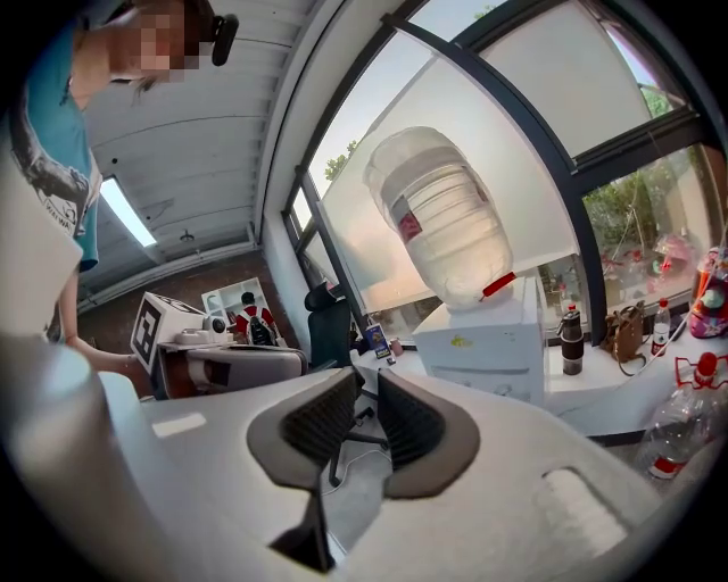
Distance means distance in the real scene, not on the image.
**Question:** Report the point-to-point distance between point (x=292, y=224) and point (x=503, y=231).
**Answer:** That's roughly 2.65 metres.

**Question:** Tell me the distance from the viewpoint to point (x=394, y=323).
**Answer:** The depth is 1.58 metres.

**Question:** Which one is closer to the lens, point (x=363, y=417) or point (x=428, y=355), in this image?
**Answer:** Going with point (x=428, y=355).

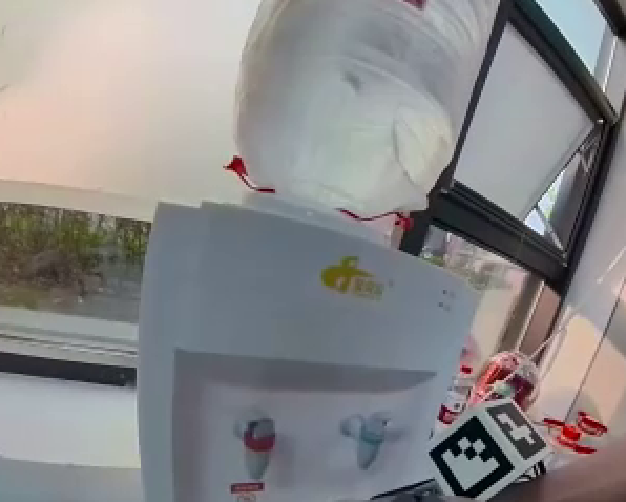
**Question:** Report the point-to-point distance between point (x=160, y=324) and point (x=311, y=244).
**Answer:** That's roughly 0.12 metres.

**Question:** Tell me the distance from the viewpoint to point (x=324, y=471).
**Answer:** The depth is 0.27 metres.

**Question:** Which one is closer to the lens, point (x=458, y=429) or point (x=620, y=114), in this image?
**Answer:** Going with point (x=458, y=429).

